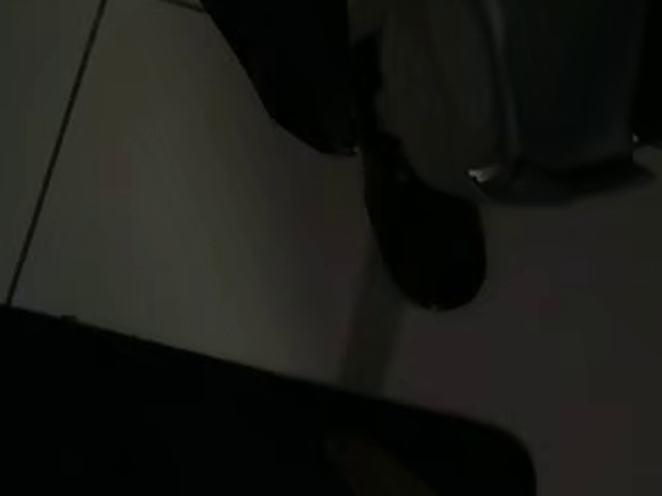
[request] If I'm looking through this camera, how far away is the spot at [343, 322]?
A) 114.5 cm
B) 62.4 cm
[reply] B) 62.4 cm
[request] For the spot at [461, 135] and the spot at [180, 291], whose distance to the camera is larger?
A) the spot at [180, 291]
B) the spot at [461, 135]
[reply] A) the spot at [180, 291]
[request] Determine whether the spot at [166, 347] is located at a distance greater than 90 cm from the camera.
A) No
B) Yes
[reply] A) No
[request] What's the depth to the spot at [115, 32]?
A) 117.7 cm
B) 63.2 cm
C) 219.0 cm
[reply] B) 63.2 cm
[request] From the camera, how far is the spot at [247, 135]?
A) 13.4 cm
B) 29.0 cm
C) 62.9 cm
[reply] C) 62.9 cm
